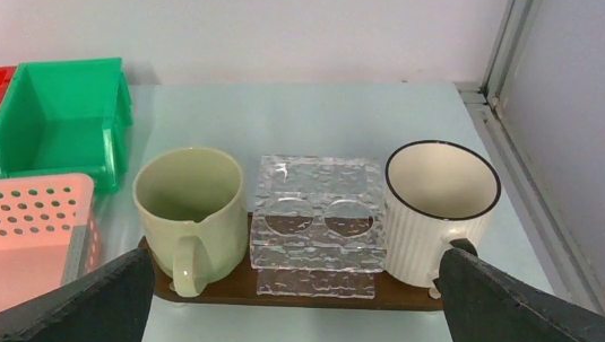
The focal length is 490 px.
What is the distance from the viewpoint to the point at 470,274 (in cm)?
12.2

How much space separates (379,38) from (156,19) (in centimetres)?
30.4

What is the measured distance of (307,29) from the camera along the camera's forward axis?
0.678 metres

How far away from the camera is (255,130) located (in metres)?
0.615

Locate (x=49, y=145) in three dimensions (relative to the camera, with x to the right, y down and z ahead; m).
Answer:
(-0.308, -0.031, 0.586)

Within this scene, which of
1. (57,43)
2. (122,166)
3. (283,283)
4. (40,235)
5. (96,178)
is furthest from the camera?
(57,43)

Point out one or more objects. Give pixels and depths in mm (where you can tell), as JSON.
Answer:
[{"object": "brown tray", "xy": [209, 289]}, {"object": "pale green mug", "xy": [190, 202], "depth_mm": 433}, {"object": "white mug", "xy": [439, 202], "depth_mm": 431}, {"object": "clear holder", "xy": [317, 218]}]

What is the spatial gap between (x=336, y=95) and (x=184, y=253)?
39.5cm

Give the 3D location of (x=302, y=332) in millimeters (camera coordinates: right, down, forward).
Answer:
(0, 138, 408)

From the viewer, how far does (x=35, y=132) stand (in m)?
0.579

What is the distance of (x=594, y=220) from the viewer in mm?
513

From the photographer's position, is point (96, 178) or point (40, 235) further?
point (96, 178)

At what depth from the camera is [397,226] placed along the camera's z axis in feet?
1.206

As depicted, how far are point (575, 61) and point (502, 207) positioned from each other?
0.606 ft

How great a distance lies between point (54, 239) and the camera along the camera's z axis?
1.537 feet

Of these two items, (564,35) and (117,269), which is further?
(564,35)

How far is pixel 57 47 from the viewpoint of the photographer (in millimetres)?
676

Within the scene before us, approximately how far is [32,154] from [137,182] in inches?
10.30
